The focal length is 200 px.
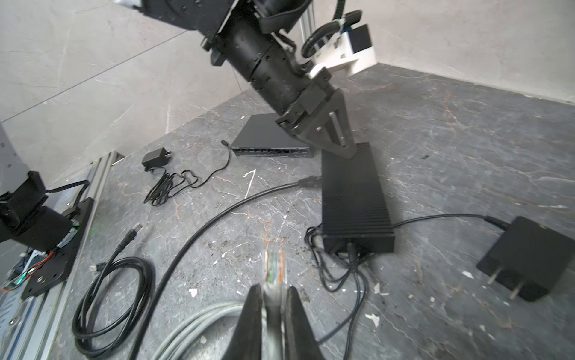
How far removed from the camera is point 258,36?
0.705ft

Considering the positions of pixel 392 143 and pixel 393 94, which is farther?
pixel 393 94

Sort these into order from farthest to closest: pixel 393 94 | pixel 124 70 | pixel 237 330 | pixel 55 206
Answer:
pixel 124 70 > pixel 55 206 > pixel 393 94 > pixel 237 330

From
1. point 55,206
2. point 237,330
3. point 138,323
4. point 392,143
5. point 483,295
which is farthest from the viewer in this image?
point 55,206

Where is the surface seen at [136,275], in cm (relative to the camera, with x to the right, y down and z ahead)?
(-20.0, 12.7, 29.0)

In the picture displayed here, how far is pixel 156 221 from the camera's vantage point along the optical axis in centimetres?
35.3

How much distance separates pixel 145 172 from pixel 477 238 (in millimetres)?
584

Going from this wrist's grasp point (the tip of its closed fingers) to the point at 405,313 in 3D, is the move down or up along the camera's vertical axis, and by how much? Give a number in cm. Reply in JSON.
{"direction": "down", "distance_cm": 5.7}

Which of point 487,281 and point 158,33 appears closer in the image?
point 487,281

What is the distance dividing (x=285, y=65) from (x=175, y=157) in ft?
1.208

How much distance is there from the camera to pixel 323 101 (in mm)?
227

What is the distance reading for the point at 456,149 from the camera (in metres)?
0.260

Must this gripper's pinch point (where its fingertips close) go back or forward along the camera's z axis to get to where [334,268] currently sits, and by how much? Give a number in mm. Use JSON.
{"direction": "forward", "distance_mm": 120}

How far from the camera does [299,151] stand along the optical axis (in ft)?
1.095

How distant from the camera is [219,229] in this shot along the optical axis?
29.7cm

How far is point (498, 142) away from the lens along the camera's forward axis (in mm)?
249

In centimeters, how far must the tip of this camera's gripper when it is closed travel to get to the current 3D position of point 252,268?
15.8

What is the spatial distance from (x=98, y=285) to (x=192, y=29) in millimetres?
329

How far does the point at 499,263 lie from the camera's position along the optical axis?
0.515 ft

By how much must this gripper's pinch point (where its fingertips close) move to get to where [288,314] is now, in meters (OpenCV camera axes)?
(0.006, -0.005, -0.021)

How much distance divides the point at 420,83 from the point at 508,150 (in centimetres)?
19.0

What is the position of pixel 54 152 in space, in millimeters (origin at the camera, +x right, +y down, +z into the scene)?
(-645, -77, 588)

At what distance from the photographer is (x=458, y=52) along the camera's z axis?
0.358m

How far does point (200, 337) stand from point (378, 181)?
24.9 centimetres

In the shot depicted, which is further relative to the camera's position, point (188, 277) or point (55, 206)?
point (55, 206)

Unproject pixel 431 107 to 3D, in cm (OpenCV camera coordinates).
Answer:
(25.1, -10.9, 32.4)

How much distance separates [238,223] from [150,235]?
0.527 feet
